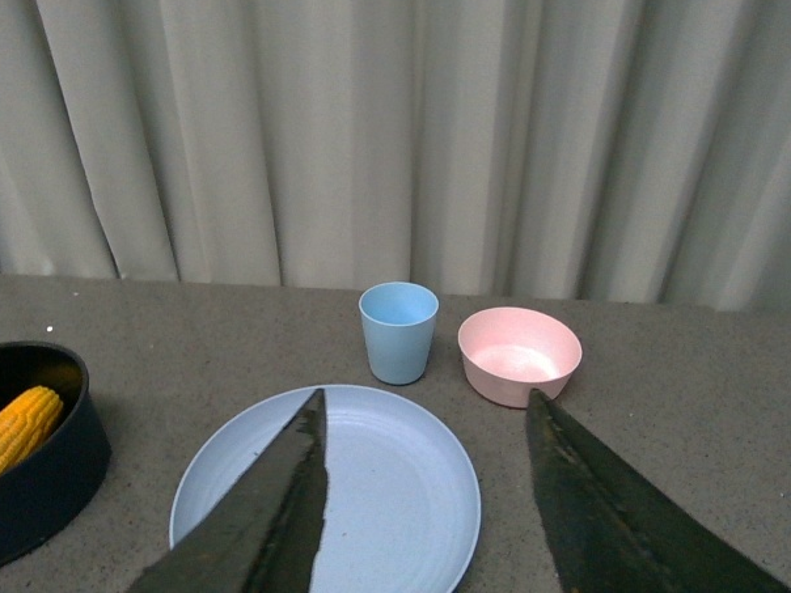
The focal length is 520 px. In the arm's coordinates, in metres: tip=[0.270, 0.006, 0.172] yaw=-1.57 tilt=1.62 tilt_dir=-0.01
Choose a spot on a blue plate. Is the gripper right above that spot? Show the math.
Blue plate: at (375, 467)
Spot straight below the gripper: below the image
Gap right in the image ≈ -0.017 m
Gap up in the image ≈ 0.238 m
Image right, in the arm's axes = (cos(yaw), sin(yaw)) = (cos(-1.57), sin(-1.57)) = (0.001, -1.000)
Image up, in the arm's axes = (-sin(yaw), cos(yaw)) = (1.000, 0.001)
Move = gap right × image right + gap up × image up = -0.017 × (0.001, -1.000) + 0.238 × (1.000, 0.001) = (0.238, 0.017) m
Target = tip + move = (0.270, 0.006) + (0.238, 0.017) = (0.508, 0.023) m
Distance to move = √(0.238² + 0.017²) = 0.239 m
Lined up (within 0.02 m)? 0.239 ≥ 0.02, so no
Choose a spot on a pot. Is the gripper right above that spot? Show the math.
Pot: at (33, 495)
Spot straight below the gripper: below the image
Gap right in the image ≈ -0.254 m
Gap up in the image ≈ 0.174 m
Image right, in the arm's axes = (cos(yaw), sin(yaw)) = (cos(-1.57), sin(-1.57)) = (0.001, -1.000)
Image up, in the arm's axes = (-sin(yaw), cos(yaw)) = (1.000, 0.001)
Move = gap right × image right + gap up × image up = -0.254 × (0.001, -1.000) + 0.174 × (1.000, 0.001) = (0.174, 0.254) m
Target = tip + move = (0.270, 0.006) + (0.174, 0.254) = (0.444, 0.260) m
Distance to move = √(0.174² + 0.254²) = 0.308 m
Lined up (within 0.02 m)? 0.308 ≥ 0.02, so no
